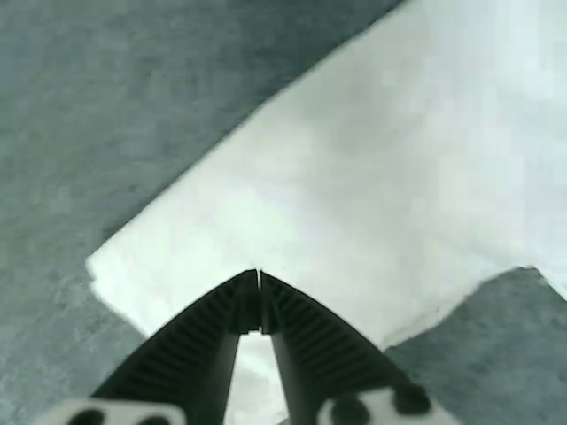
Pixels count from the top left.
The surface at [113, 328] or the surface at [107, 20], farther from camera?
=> The surface at [113, 328].
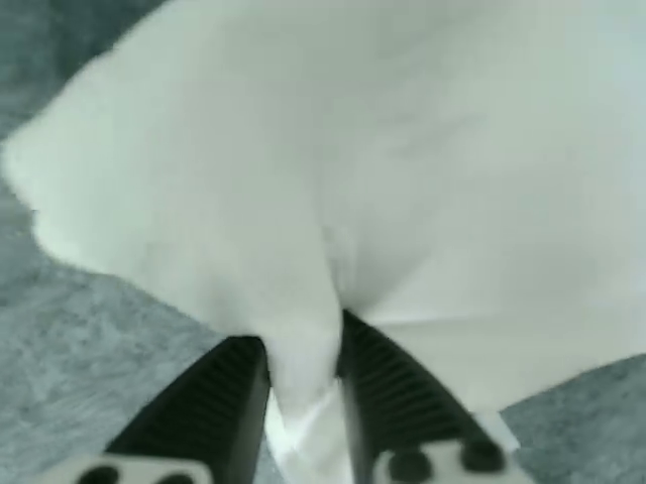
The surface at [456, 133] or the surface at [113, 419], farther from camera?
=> The surface at [113, 419].
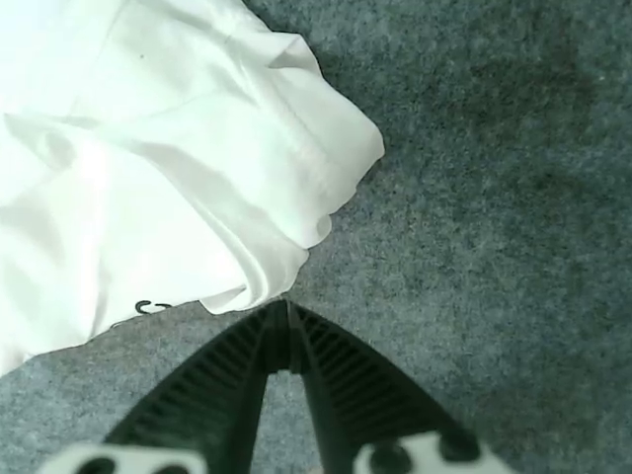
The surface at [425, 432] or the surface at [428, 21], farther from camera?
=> The surface at [428, 21].
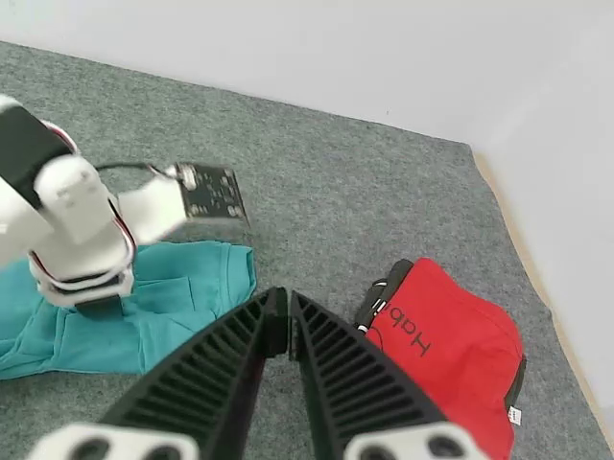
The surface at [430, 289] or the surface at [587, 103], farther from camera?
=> The surface at [587, 103].
